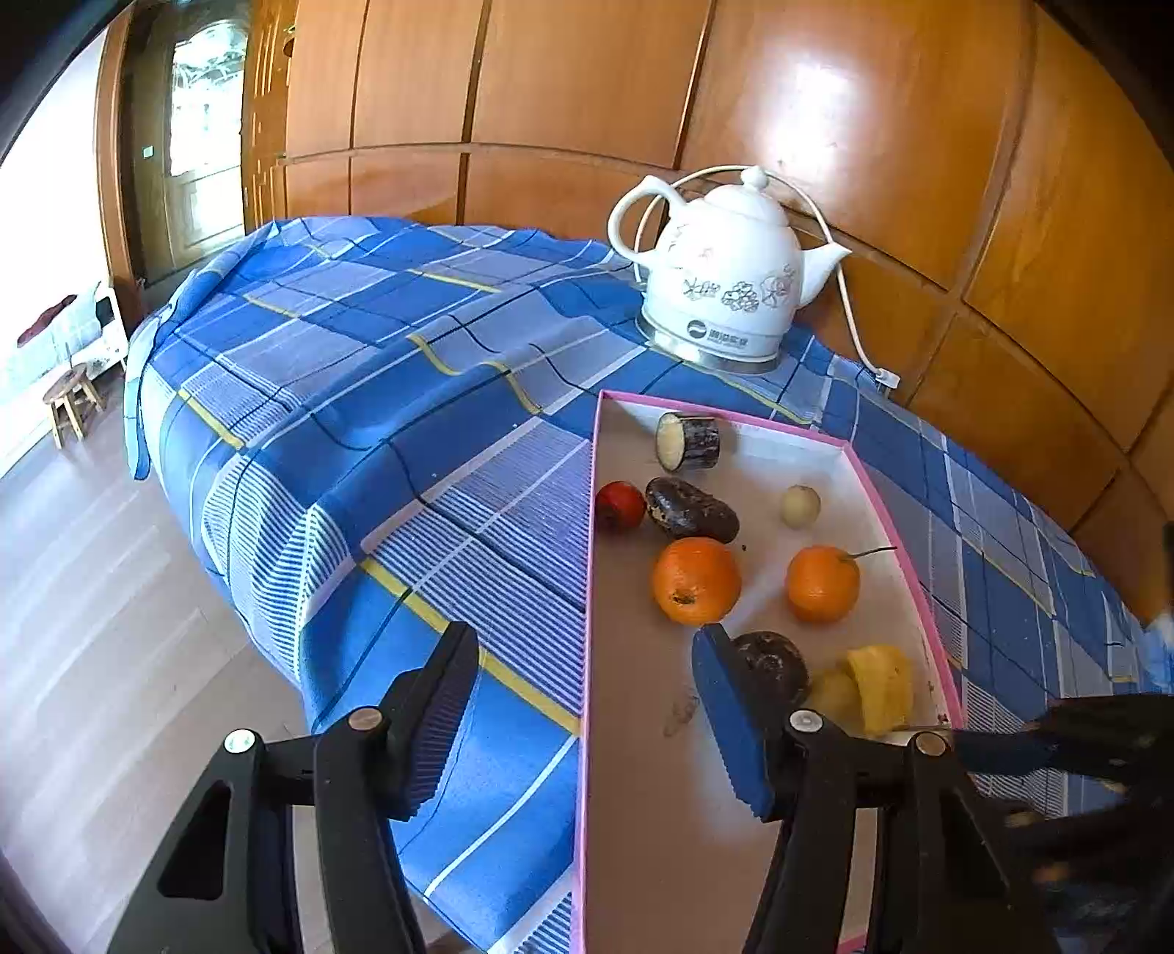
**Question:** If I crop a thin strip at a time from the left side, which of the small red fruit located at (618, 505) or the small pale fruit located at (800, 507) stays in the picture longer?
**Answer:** the small pale fruit

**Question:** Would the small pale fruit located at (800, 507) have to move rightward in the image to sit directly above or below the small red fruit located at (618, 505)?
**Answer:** no

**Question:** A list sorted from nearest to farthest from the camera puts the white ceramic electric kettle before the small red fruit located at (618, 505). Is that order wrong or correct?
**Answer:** wrong

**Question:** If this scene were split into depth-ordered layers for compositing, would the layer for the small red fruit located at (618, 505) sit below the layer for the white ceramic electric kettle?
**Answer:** no

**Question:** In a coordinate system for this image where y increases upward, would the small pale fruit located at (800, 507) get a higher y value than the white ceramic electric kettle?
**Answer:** no

